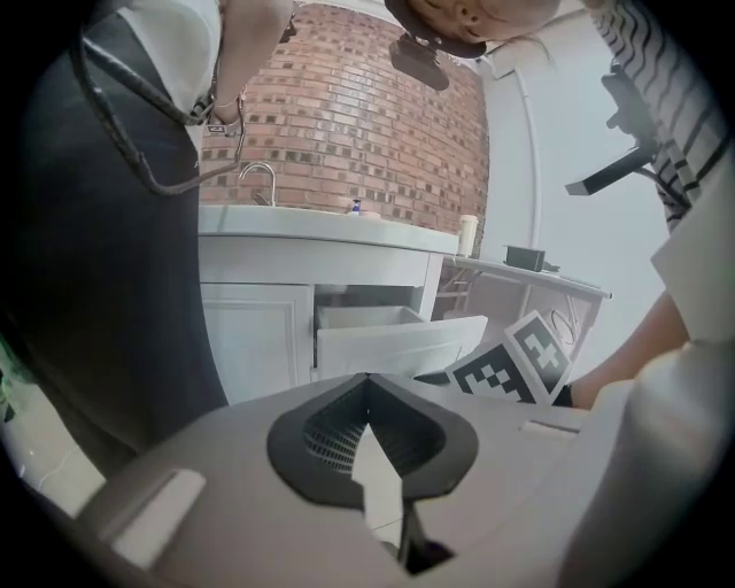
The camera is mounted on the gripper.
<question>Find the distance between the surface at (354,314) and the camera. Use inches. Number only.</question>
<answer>15.7</answer>
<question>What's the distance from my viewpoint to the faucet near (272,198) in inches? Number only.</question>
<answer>23.0</answer>
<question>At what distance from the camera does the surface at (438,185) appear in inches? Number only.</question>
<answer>35.3</answer>
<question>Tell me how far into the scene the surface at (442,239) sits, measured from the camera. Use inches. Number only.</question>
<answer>15.1</answer>
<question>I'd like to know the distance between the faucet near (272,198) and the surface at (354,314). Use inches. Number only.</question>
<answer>22.6</answer>
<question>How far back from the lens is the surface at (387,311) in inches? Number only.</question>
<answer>16.9</answer>
